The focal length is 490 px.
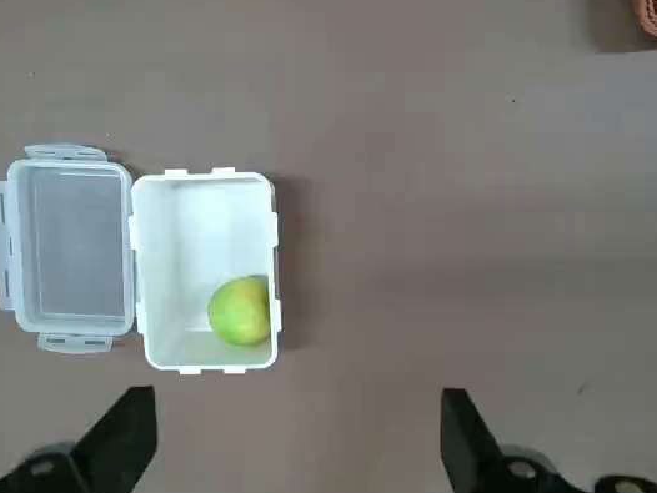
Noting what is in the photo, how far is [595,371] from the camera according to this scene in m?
0.652

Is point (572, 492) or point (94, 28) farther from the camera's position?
point (94, 28)

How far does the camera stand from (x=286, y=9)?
1.898 feet

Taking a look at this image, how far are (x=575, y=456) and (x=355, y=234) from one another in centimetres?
43.8

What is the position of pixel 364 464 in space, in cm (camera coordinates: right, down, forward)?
(4.9, 30.3, 67.4)

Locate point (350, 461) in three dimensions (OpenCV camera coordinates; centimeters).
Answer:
(3.0, 29.8, 67.3)

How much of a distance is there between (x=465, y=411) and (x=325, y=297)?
1.687ft

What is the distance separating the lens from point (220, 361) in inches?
21.93

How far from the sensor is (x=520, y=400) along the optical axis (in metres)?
0.659

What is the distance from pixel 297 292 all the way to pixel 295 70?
0.280 meters

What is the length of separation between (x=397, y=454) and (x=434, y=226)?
32.1 centimetres

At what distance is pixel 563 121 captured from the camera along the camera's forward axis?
0.600 metres

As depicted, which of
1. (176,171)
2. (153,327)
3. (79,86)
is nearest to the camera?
(176,171)

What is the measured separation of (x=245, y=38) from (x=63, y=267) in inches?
14.86

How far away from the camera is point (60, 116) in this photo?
59.8 cm

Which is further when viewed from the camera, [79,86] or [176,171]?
[79,86]

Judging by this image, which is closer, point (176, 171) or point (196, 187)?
point (176, 171)

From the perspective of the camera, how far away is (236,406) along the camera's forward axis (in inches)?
25.99

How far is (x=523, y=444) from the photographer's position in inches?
26.35

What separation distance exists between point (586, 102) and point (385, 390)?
1.474 ft

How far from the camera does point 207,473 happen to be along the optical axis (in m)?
0.676

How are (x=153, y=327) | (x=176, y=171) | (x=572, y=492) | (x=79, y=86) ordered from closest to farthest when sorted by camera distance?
(x=572, y=492) → (x=176, y=171) → (x=153, y=327) → (x=79, y=86)

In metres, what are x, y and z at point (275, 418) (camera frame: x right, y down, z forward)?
(-0.072, 0.235, 0.663)
